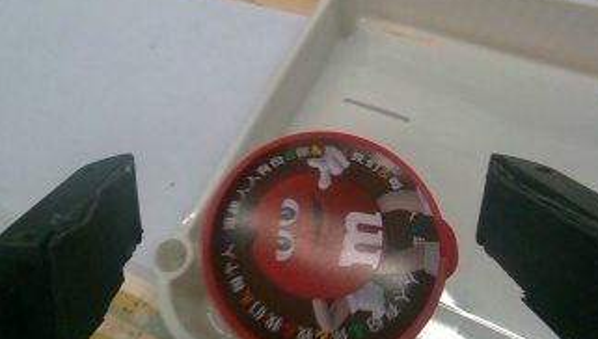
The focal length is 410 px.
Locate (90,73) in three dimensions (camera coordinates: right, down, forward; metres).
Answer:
(-0.131, -0.060, 0.243)

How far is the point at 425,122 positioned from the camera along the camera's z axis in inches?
8.27

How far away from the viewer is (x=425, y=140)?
205mm

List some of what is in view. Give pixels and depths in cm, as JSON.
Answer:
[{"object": "round red candy tub", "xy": [330, 250], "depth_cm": 10.4}, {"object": "tray", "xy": [530, 47], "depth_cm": 21.7}]

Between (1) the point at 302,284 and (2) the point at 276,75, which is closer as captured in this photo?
(1) the point at 302,284

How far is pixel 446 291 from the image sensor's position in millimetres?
177

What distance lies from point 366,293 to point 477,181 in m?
0.119

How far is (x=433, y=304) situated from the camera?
0.100m

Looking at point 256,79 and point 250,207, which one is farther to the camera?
point 256,79

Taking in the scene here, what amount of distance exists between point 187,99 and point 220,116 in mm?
25

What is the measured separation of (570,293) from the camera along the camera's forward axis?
0.075 metres

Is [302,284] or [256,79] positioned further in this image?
[256,79]

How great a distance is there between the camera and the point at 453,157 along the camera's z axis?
0.660 ft

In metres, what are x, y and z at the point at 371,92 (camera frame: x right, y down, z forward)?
(0.039, -0.042, 0.219)

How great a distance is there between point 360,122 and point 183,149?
0.311 ft

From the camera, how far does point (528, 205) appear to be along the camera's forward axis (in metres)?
0.082

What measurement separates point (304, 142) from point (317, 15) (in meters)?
0.106

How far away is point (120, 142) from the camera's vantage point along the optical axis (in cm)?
21.9
